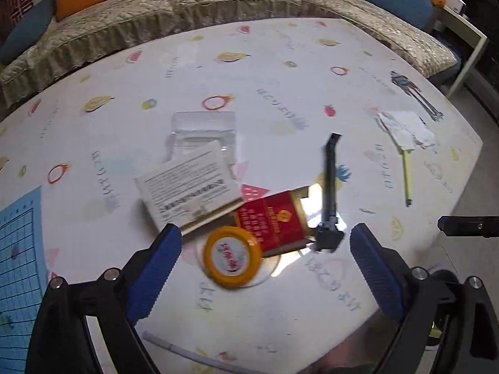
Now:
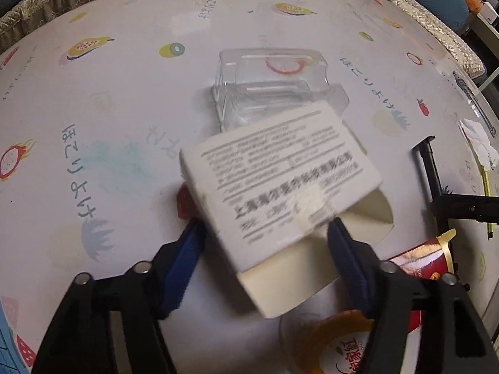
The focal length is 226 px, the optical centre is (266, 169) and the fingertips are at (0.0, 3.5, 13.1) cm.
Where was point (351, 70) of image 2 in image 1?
[263, 97]
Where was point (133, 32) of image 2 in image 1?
[126, 92]
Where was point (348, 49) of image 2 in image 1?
[268, 80]
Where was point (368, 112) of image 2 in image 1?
[269, 124]
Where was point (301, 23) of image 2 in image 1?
[235, 67]
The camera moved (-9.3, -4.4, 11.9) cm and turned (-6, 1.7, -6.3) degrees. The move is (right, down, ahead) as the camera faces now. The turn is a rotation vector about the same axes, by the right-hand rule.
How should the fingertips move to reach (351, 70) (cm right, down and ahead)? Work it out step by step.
Same point in image 1: (263, 97)
Lens distortion: too large to triangulate
Depth by eye ≈ 22.1 cm
Right of the camera ≈ 9.4 cm
Down from the camera ≈ -11.0 cm
Offset = (right, down, depth) - fingertips = (9.4, -11.0, 22.1) - (0.0, 3.5, 13.1) = (9.4, -14.5, 9.0) cm
If I closed now, would that point be between the fingertips? no
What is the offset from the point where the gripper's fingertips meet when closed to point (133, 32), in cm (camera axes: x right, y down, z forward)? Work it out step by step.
Same point in image 1: (126, 92)
Lens distortion: too large to triangulate
Depth by eye ≈ 18.4 cm
Right of the camera ≈ -14.6 cm
Down from the camera ≈ -15.1 cm
Offset = (right, down, depth) - fingertips = (-14.6, -15.1, 18.4) - (0.0, 3.5, 13.1) = (-14.6, -18.6, 5.3) cm
If I closed now, would that point be between the fingertips? no
